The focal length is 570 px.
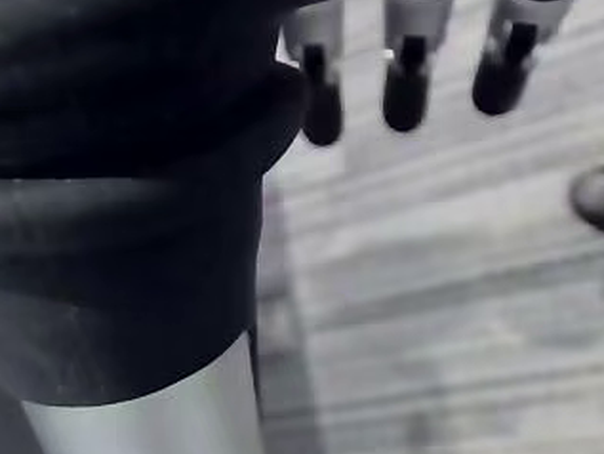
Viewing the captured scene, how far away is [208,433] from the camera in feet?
0.244

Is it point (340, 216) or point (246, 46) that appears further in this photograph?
point (340, 216)

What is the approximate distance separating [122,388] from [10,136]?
31 mm

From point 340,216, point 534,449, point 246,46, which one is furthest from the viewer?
point 340,216

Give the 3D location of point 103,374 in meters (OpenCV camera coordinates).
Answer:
(-0.021, 0.016, 0.066)

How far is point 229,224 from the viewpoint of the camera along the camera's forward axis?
0.064 m

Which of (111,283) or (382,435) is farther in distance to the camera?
(382,435)

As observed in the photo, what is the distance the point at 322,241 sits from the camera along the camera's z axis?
2.178ft

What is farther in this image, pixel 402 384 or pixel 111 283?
pixel 402 384

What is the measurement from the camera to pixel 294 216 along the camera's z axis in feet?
2.249

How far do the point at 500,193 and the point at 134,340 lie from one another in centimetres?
53.7

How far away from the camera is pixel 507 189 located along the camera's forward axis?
1.804 feet

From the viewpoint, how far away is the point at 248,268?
0.234ft

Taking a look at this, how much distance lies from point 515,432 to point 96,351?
55.8 centimetres

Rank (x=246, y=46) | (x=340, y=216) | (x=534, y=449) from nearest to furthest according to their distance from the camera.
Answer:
(x=246, y=46)
(x=534, y=449)
(x=340, y=216)

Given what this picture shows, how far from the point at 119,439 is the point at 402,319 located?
0.558 meters

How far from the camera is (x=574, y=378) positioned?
51.3 cm

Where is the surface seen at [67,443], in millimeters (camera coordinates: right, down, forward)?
(-26, 25, 70)

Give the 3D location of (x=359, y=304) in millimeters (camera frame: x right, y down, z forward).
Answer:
(64, 86, 636)

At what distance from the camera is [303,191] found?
2.230 ft

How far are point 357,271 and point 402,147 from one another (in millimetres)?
147

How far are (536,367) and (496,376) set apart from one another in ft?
0.132

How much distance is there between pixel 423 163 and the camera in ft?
1.964
